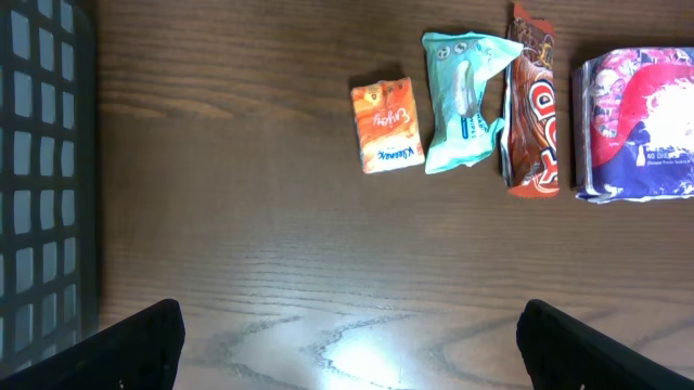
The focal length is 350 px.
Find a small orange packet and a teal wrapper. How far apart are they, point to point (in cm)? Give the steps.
Small orange packet: at (382, 99), depth ≈ 29.5 cm
Teal wrapper: at (471, 55), depth ≈ 28.4 cm
Difference across the image ≈ 7.8 cm
Depth difference = 29.5 - 28.4 = 1.1 cm
Distance = sqrt(difference across the image^2 + depth difference^2) = sqrt(7.8^2 + 1.1^2) = 7.9 cm
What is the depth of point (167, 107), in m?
0.315
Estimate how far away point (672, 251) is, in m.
0.341
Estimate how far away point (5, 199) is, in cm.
20.4
